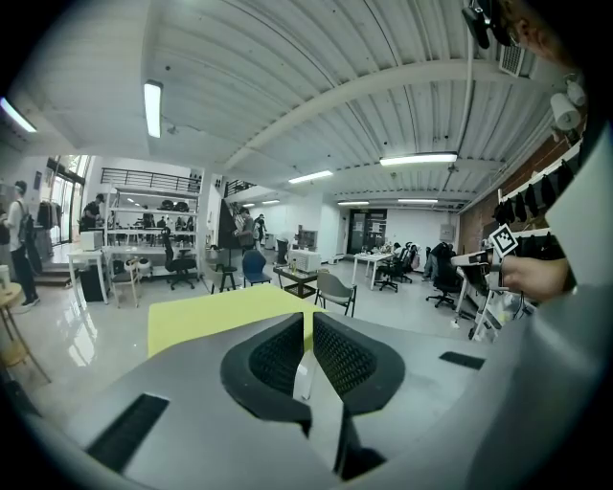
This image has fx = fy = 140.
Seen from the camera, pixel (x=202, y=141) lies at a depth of 3.05 meters.
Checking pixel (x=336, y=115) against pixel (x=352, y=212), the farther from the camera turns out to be pixel (x=352, y=212).
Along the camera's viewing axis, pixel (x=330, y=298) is 2.27 meters out.
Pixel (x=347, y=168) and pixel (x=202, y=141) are 4.60 meters apart.
